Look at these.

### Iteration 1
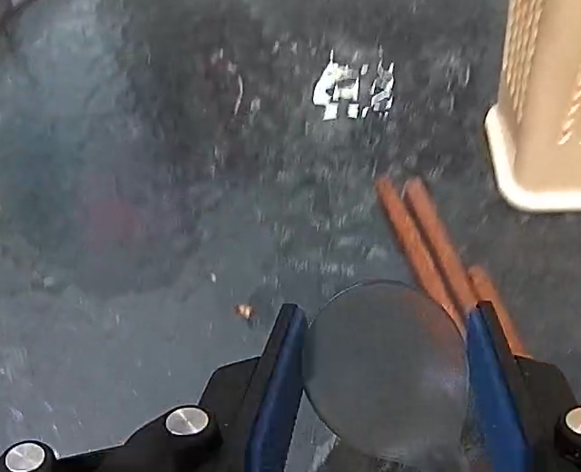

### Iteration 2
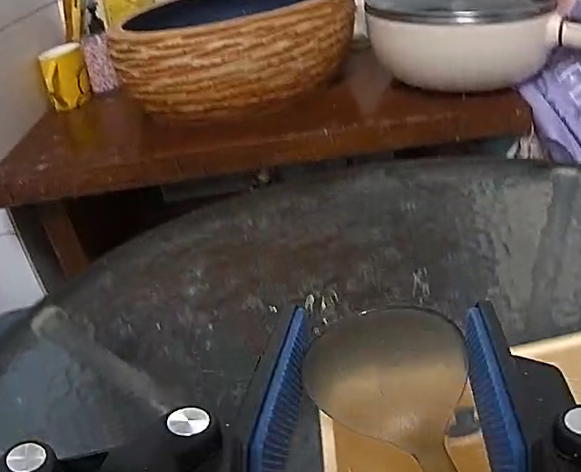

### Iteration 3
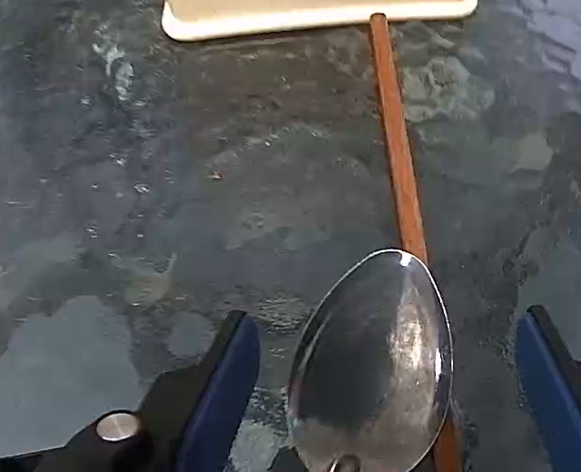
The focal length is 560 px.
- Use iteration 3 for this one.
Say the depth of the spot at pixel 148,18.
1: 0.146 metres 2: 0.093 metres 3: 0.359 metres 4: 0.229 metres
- 4
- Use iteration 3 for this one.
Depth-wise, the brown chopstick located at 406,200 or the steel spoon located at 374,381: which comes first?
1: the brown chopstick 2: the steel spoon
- 2
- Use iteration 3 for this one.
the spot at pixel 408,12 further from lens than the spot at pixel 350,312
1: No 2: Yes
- 2
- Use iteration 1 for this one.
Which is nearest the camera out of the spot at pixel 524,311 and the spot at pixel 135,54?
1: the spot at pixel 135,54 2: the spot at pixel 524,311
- 2
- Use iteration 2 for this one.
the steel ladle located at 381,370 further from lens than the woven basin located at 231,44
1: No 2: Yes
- 1
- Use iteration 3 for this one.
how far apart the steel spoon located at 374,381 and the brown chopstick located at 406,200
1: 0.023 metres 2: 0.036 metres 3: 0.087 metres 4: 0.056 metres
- 4
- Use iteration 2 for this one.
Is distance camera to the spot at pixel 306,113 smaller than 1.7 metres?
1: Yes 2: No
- 1
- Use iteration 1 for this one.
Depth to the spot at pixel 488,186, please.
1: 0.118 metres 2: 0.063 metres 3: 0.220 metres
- 3
